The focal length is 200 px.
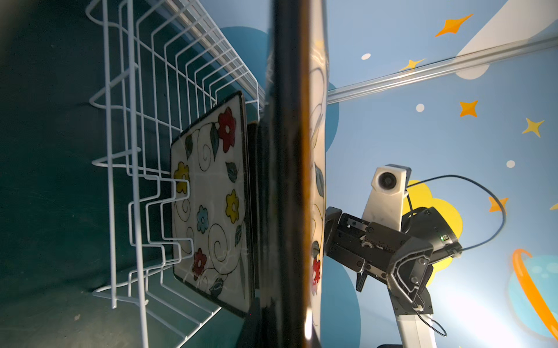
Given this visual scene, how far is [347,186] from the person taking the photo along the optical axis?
760 mm

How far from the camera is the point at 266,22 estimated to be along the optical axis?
1.383 ft

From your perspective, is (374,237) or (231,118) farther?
(374,237)

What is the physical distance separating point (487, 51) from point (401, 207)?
2.357 ft

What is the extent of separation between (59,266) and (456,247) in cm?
48.9

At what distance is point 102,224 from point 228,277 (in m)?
0.183

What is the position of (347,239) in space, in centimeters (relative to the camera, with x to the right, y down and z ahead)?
(10.0, 5.8, 26.6)

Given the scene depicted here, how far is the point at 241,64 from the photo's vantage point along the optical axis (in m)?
0.447

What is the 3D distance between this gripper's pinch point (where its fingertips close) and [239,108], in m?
0.171

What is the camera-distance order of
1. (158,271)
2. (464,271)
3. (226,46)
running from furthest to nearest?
(464,271)
(226,46)
(158,271)

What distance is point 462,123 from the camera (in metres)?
0.635

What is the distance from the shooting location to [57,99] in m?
0.222

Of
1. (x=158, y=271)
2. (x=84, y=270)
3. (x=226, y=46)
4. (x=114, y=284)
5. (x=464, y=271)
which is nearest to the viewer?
(x=114, y=284)

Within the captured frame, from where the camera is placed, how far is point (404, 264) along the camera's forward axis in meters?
0.214

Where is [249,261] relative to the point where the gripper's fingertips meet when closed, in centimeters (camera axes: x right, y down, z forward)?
(-2.4, 1.2, 10.1)

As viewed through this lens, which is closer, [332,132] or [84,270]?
[84,270]

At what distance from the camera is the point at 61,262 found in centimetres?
21.5

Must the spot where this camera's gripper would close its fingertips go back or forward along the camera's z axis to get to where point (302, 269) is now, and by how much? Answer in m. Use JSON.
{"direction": "back", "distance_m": 0.037}

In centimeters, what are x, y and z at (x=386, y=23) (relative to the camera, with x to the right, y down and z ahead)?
(25.9, -37.0, 45.5)

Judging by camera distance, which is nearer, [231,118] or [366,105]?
[231,118]

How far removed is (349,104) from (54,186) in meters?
0.809

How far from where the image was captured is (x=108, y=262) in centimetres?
25.7

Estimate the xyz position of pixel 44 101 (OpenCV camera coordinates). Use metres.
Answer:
(-0.250, -0.095, 0.213)

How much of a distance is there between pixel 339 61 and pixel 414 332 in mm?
627

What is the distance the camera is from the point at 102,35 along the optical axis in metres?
0.271

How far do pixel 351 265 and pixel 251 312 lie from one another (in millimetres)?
217

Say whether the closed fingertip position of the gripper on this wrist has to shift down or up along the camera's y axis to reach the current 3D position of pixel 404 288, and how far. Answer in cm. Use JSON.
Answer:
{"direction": "down", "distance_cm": 4.3}
